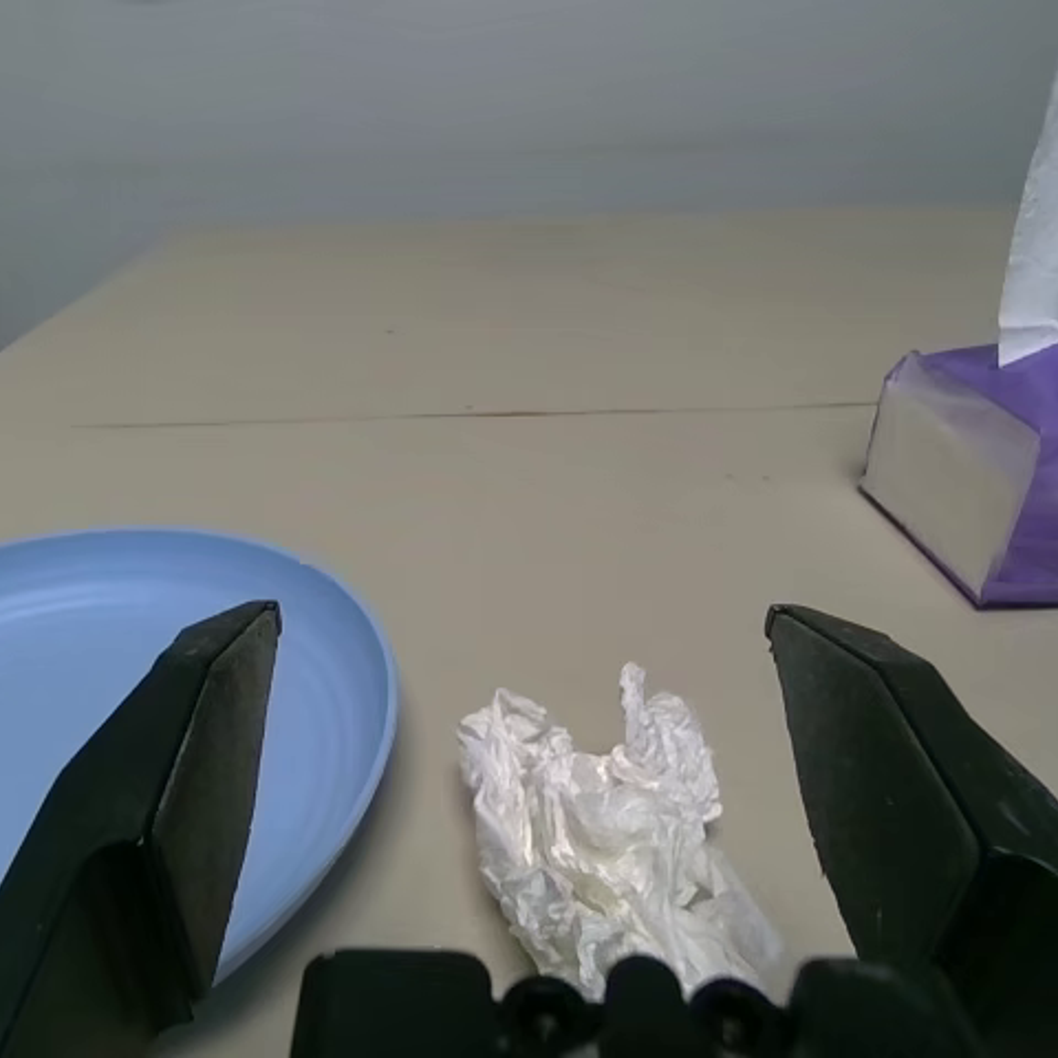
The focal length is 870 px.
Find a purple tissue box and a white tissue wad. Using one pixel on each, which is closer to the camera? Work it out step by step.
Purple tissue box: at (1006, 468), depth ≈ 26.4 cm
White tissue wad: at (605, 871), depth ≈ 16.1 cm
Compare the depths: 16.1 < 26.4
Answer: white tissue wad
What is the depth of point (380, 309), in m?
0.636
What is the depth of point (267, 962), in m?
0.177
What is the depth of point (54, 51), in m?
1.197
